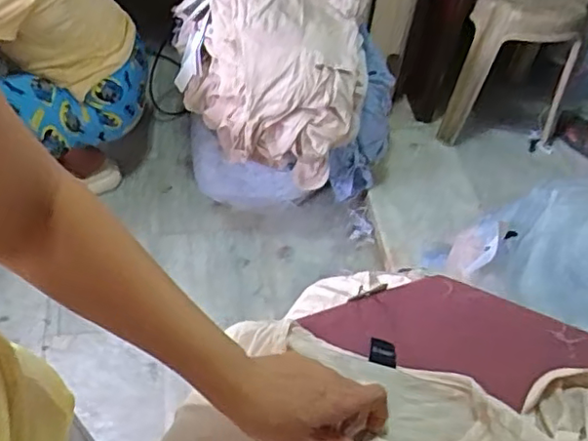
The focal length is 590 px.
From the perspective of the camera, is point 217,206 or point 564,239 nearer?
point 564,239

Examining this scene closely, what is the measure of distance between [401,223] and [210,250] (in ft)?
1.71

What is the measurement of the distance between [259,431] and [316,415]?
46 mm

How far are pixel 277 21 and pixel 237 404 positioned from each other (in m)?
1.08

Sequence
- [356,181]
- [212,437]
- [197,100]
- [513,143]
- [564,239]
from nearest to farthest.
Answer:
[212,437], [564,239], [197,100], [356,181], [513,143]

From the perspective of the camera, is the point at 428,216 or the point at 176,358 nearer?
the point at 176,358

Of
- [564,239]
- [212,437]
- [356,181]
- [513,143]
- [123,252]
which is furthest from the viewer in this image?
[513,143]

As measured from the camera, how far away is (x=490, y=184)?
1.73 metres

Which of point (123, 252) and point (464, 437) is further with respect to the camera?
point (464, 437)

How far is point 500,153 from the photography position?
6.059 feet

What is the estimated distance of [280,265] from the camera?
5.195 feet

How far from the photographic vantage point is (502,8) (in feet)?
5.29

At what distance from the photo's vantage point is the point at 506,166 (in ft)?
5.84

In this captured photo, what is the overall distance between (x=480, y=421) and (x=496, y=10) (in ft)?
4.37

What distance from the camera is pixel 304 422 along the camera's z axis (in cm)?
47.5

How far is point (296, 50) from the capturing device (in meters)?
1.37

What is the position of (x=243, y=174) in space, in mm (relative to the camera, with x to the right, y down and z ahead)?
(-147, -131, 1659)

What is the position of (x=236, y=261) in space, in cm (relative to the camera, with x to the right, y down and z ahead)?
(-15.9, 11.0, 159.5)

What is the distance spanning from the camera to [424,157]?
5.942ft

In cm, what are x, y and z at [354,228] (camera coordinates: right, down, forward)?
(15.7, 2.1, 168.4)

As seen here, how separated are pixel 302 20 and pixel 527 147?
0.86 metres

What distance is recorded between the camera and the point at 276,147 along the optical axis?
1.40 m

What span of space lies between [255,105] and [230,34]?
0.17 meters
